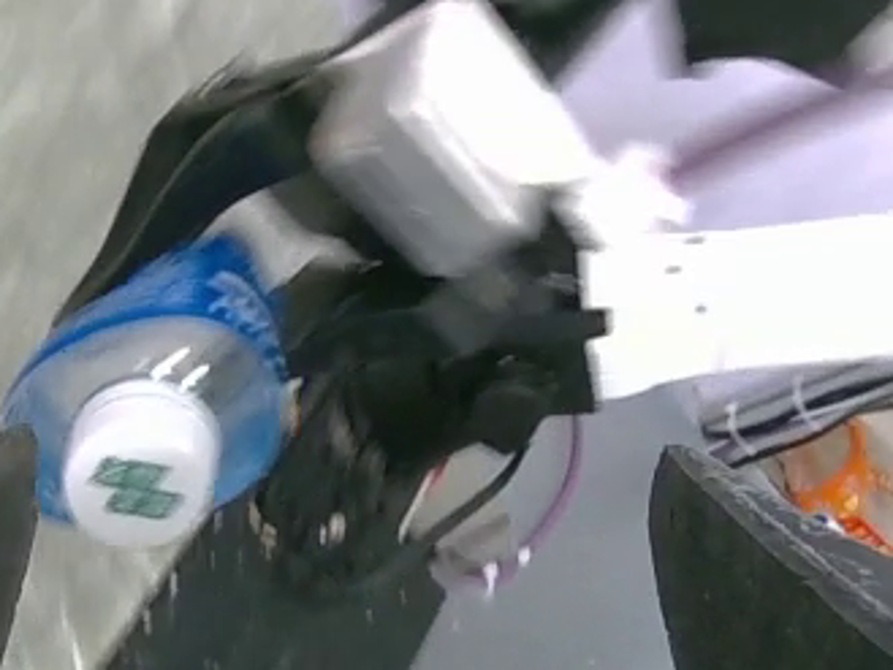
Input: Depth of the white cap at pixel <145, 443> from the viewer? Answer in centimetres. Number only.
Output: 20.9
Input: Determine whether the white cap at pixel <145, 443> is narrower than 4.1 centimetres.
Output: Yes
